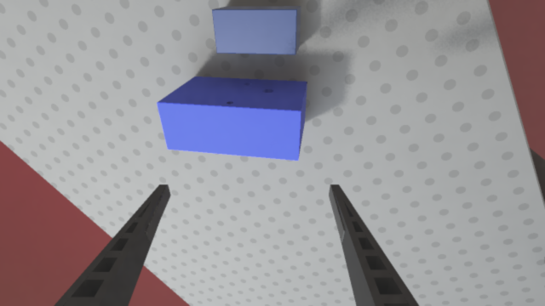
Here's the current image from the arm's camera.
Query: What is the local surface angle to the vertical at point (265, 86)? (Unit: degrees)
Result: 1 deg
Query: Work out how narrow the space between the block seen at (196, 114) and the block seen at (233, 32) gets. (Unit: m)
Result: 0.03 m
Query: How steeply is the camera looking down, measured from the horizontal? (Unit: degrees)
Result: 57 deg
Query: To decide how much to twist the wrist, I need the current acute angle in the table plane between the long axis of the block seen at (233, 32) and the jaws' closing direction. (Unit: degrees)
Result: 2 deg
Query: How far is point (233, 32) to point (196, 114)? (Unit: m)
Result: 0.07 m
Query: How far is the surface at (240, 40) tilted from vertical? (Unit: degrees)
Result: 90 deg
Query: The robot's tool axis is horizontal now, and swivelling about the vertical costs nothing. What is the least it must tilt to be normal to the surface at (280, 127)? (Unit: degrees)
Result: 90 deg
